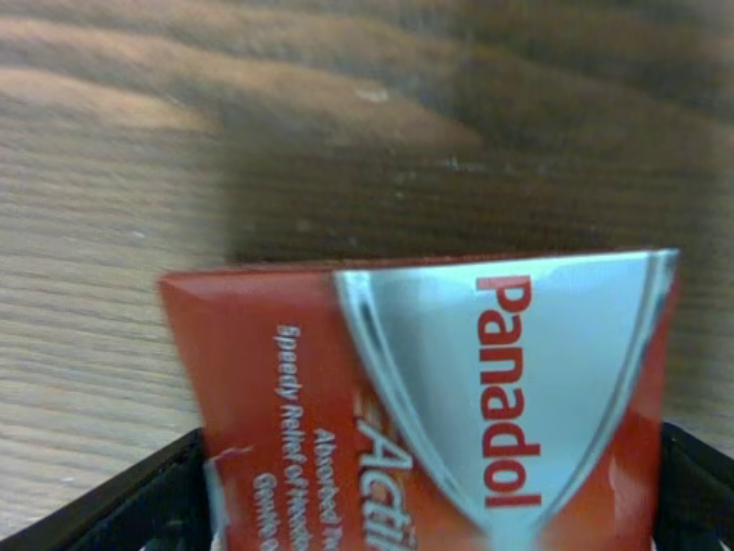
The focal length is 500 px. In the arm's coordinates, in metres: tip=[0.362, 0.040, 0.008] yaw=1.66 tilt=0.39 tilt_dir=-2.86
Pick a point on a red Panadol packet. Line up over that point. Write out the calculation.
Red Panadol packet: at (430, 391)
Where the gripper would land: (418, 452)
Gap right in the image ≈ 0.004 m
Gap up in the image ≈ 0.017 m
Image right, in the arm's axes = (cos(yaw), sin(yaw)) = (cos(1.66), sin(1.66)) = (-0.089, 0.996)
Image up, in the arm's axes = (-sin(yaw), cos(yaw)) = (-0.996, -0.089)
Move = gap right × image right + gap up × image up = 0.004 × (-0.089, 0.996) + 0.017 × (-0.996, -0.089) = (-0.017, 0.002) m
Target = tip + move = (0.362, 0.040) + (-0.017, 0.002) = (0.345, 0.042) m
Length of the move = √((-0.017)² + 0.002²) = 0.017 m
Lined up before moving (within 0.02 m)? 0.017 < 0.02, so yes
